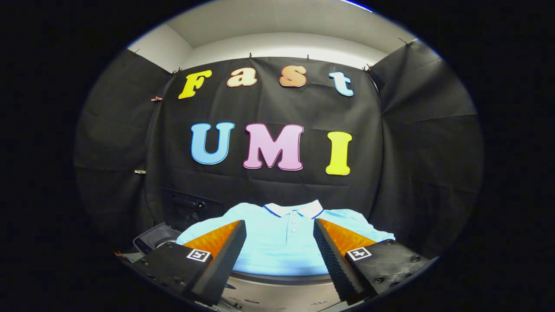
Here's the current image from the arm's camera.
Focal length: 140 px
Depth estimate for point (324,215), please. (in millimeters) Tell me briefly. Measured from the camera, point (324,215) is 317 millimeters away.
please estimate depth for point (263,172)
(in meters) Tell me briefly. Point (263,172) is at a depth of 0.801 meters.
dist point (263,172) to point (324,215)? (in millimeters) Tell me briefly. Point (324,215) lies at a distance from point (263,172) of about 533 millimeters.
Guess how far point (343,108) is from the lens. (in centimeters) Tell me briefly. The range from the camera to point (343,108) is 77.9 centimeters.
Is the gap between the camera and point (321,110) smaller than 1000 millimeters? yes
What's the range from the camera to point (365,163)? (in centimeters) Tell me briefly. The range from the camera to point (365,163) is 74.6 centimeters.
